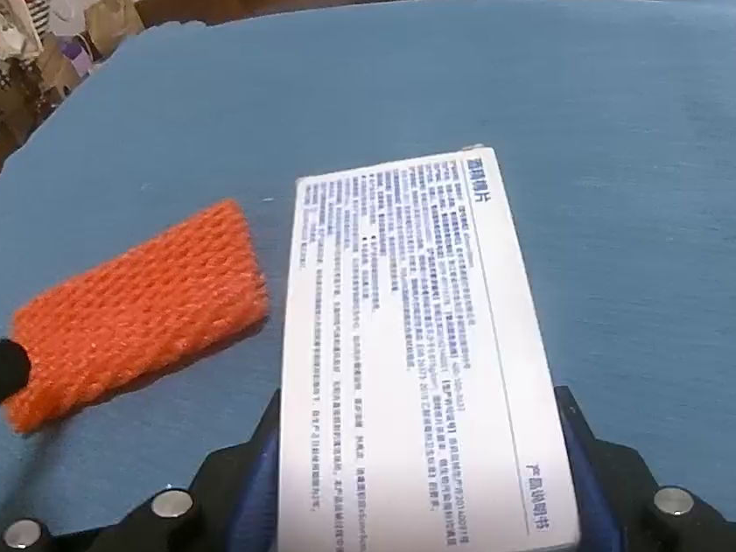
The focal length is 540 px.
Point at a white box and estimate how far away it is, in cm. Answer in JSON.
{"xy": [422, 365], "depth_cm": 10.5}
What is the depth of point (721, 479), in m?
0.122
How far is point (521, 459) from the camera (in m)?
0.091
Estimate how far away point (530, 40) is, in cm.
28.0
